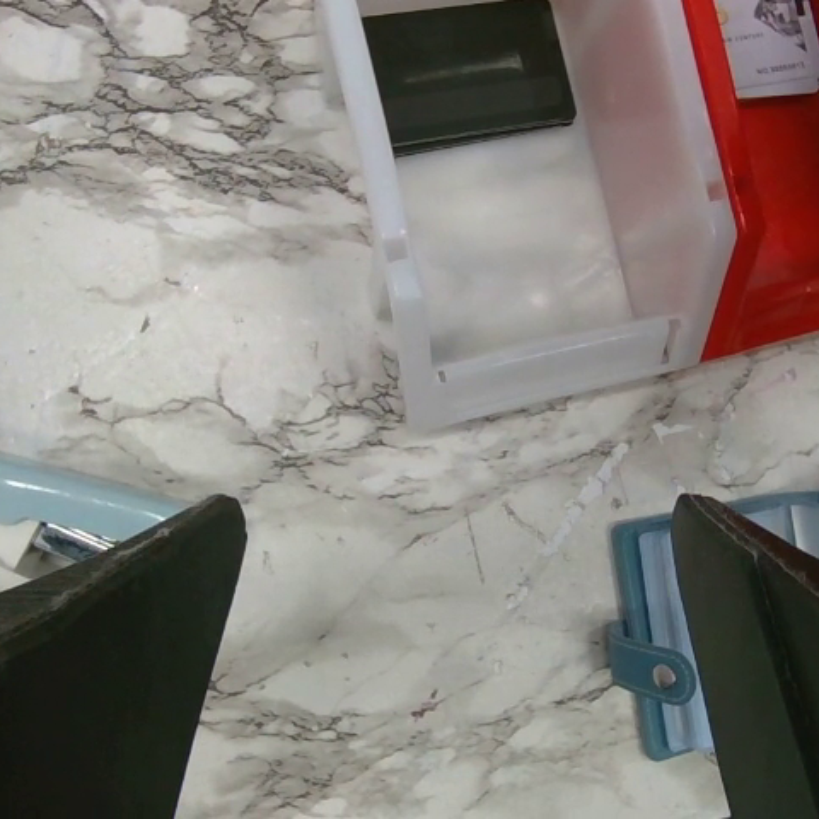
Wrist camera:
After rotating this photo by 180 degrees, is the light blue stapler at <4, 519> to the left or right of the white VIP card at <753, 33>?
Right

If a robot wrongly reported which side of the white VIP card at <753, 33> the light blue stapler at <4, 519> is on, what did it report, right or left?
Right

